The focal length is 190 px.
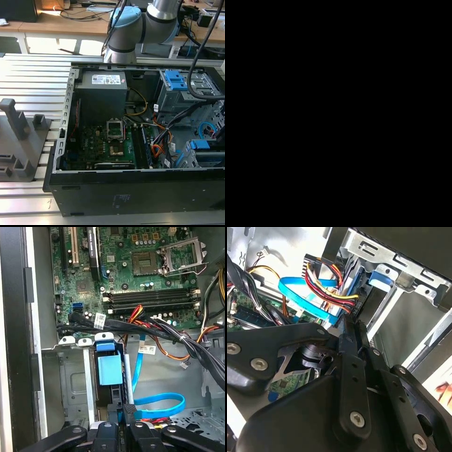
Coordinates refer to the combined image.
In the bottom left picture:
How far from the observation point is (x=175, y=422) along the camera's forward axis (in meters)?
0.295

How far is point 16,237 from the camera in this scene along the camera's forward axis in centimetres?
15.6

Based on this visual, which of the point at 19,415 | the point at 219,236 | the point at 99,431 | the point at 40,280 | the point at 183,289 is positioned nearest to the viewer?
the point at 99,431

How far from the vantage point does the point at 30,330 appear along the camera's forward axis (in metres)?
0.156

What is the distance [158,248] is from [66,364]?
0.257m

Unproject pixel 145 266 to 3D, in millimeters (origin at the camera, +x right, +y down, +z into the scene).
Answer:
(56, -125, 321)

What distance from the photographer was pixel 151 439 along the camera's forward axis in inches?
3.65

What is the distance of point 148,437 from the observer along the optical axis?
100 millimetres

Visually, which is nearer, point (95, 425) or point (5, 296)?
point (95, 425)

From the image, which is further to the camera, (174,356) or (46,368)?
(174,356)

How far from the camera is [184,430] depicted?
4.22 inches

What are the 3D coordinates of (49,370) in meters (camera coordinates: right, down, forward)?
(-0.089, 0.044, 0.261)

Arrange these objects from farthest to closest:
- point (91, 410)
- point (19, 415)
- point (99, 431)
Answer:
1. point (91, 410)
2. point (19, 415)
3. point (99, 431)

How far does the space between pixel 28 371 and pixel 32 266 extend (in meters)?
0.091

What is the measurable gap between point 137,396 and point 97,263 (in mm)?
225

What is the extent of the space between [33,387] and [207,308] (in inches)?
11.71

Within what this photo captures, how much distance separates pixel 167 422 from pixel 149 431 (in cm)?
9.2

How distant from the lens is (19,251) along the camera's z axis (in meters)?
0.155

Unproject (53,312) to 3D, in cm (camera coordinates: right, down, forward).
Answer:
(-9.6, -4.4, 29.8)

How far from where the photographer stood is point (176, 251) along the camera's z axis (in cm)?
32.4

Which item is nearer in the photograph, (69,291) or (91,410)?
(91,410)

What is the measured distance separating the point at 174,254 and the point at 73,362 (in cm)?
25.5

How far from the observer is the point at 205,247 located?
29.9 cm
